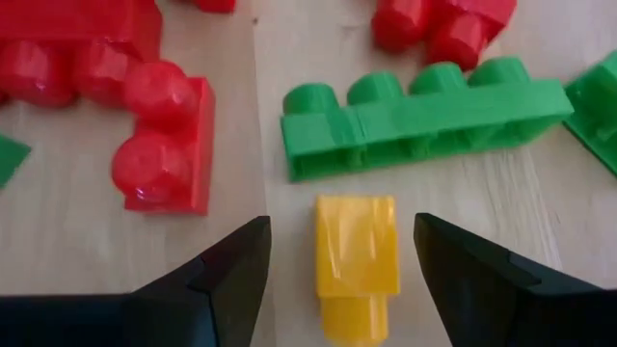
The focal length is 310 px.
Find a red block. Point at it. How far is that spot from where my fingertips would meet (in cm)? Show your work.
Where the fingertips would meet: pixel (340, 227), depth ≈ 10.9 cm
Red block: pixel (161, 164), depth ≈ 11.4 cm
Ahead = object depth − fingertip depth = 11.4 − 10.9 = 0.5 cm
Right of the fingertips ≈ -6.5 cm
Down from the fingertips ≈ -2.2 cm
Distance = √(ahead² + right² + down²) = √(0.5² + (-6.5)² + (-2.2)²) = 6.9 cm
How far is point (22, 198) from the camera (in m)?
0.14
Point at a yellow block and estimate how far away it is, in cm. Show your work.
Pixel: (359, 279)
Opposite edges: (317, 271), (398, 271)
Span in the image = 398 − 317 = 81 px
Actual span ≈ 3.0 cm
Depth = focal length × actual span ÷ span in the image = 310 × 3.0 ÷ 81 = 11.5 cm
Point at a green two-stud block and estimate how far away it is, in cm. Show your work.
Pixel: (459, 116)
Opposite edges: (283, 135), (563, 90)
Span in the image = √((563 − 283)² + (135 − 90)²) = 284 px
Actual span ≈ 12.5 cm
Depth = focal length × actual span ÷ span in the image = 310 × 12.5 ÷ 284 = 13.6 cm
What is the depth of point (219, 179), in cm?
15.0
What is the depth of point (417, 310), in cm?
14.0
